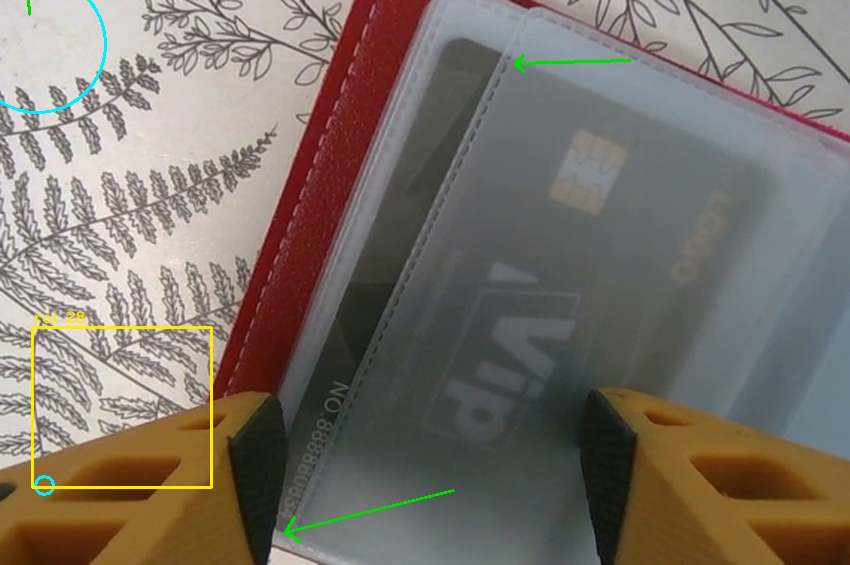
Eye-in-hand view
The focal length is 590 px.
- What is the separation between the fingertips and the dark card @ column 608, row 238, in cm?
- 4.0 cm
